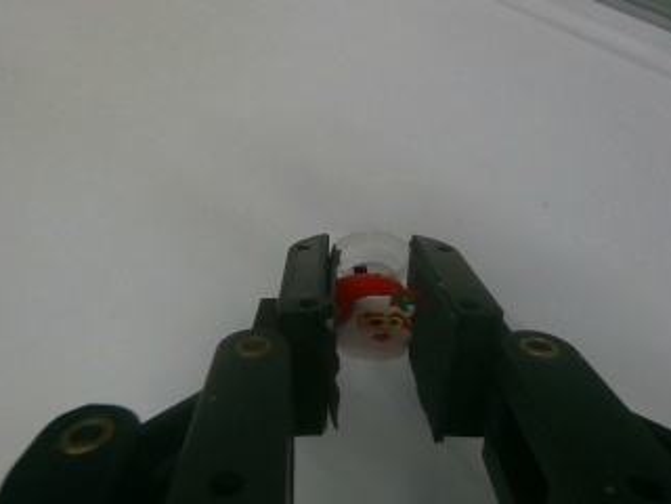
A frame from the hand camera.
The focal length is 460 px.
depth reading for the surface at x=621, y=469 (millimeters)	48
direct distance the surface at x=152, y=383–the surface at x=311, y=402 (millimeters)	77
extra camera distance the surface at x=28, y=208 compared to the surface at x=152, y=383 (millimeters)	25
depth at the surface at x=311, y=402 (millimeters)	79
farther from viewpoint the surface at x=525, y=219 vs the surface at x=338, y=299	surface at x=525, y=219
the surface at x=273, y=101 distance from lens (millimeters)	178
